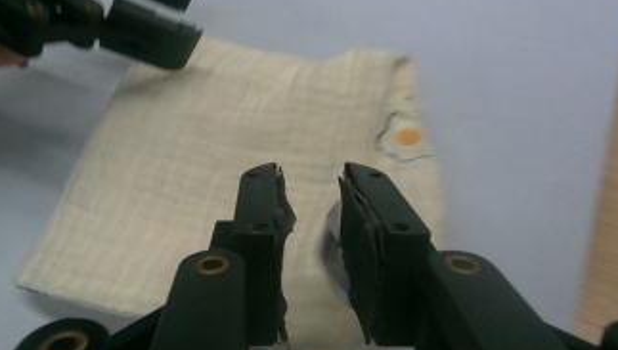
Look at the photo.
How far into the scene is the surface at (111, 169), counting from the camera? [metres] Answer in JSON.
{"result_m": 0.196}
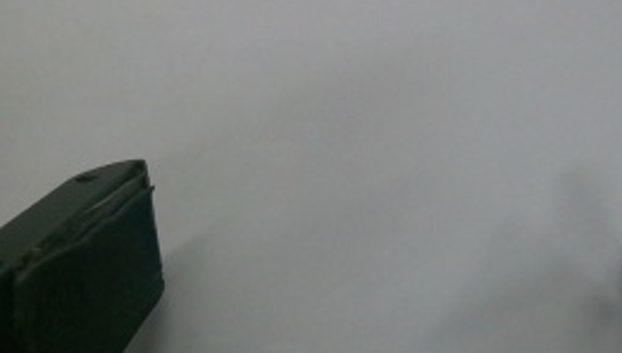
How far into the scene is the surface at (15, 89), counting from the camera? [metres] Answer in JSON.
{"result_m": 0.129}
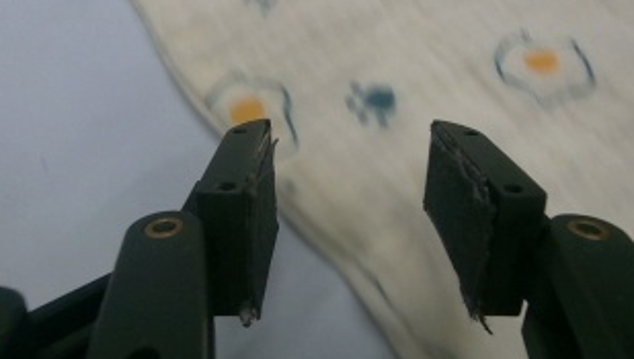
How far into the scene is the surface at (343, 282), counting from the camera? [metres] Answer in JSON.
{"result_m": 0.115}
